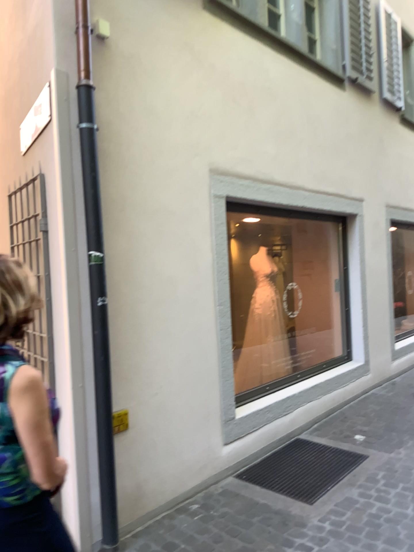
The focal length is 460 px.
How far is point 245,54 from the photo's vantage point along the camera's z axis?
3.67 meters

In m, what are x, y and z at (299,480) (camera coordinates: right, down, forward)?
(0.64, 1.44, 3.17)

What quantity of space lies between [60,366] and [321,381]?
9.14 feet

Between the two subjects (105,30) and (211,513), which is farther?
(211,513)

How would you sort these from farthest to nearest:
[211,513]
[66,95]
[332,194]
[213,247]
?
[332,194], [213,247], [211,513], [66,95]

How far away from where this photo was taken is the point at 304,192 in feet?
14.0

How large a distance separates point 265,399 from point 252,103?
247 cm

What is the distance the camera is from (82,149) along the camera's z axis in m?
2.41

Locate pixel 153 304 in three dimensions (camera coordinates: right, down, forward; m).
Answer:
(-0.34, 0.19, 2.86)

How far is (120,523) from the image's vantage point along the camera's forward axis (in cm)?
261

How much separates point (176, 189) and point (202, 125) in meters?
0.57

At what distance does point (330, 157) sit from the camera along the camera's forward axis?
183 inches

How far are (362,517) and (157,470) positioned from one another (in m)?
1.25

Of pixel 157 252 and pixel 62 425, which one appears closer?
pixel 62 425

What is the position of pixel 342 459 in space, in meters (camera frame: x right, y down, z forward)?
(1.03, 1.41, 3.47)

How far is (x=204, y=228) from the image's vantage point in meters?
3.26

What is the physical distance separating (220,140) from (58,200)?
1455 mm

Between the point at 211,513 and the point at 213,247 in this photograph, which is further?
the point at 213,247

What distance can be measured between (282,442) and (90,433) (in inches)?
77.4

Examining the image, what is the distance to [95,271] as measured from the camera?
2408 mm

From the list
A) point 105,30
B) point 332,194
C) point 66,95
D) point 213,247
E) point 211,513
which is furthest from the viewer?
point 332,194

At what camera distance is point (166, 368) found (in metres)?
2.93

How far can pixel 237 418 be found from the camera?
3.50m
